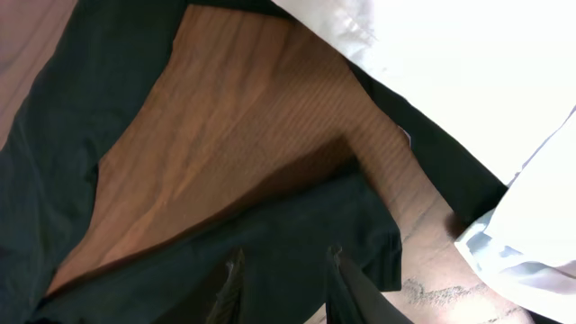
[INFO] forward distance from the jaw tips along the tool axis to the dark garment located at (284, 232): 12.1 centimeters
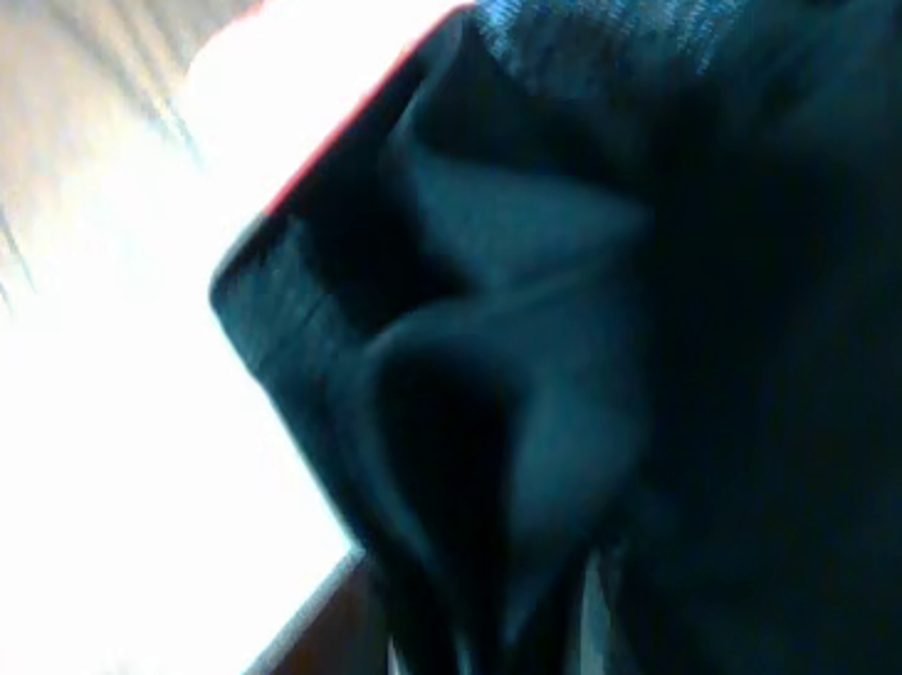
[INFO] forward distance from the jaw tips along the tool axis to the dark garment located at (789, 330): 7.7 centimeters
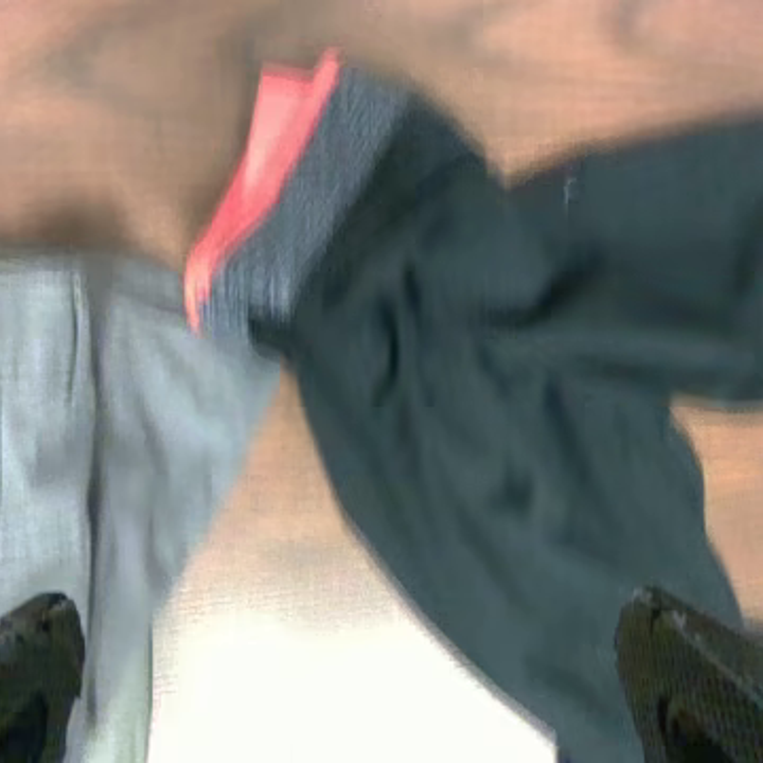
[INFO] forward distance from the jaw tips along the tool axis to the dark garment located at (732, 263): 28.3 centimeters
